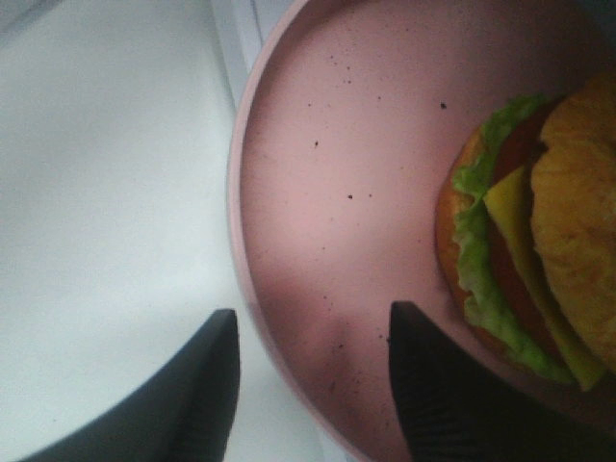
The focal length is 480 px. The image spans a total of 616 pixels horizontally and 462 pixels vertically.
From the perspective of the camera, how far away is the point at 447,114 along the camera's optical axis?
20.6cm

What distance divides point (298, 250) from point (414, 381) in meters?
0.083

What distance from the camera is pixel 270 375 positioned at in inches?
8.86

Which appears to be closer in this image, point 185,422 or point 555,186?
point 185,422

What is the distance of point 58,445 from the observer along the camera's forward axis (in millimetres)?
65

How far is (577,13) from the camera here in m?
0.217

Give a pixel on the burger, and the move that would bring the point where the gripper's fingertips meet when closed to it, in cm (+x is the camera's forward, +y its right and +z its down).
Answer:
[525, 232], offset (5.0, 7.6, -2.5)

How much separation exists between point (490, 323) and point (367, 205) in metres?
0.063

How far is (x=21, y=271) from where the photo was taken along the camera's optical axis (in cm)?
18.3

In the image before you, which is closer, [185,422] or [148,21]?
[185,422]

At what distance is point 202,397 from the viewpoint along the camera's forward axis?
0.097m

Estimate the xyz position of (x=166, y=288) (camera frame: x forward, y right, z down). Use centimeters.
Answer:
(20.5, -6.0, 3.2)

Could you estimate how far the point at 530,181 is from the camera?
0.554 feet

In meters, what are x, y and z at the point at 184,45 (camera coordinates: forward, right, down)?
(0.220, -0.056, -0.077)

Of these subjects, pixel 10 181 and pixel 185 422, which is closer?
pixel 185 422

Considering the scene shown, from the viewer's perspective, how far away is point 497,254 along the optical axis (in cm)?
17.9

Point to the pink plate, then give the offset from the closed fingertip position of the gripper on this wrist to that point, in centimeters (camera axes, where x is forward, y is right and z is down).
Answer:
[337, 144], offset (6.4, 1.1, -5.8)

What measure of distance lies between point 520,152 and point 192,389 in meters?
0.150

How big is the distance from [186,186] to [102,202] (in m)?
0.035
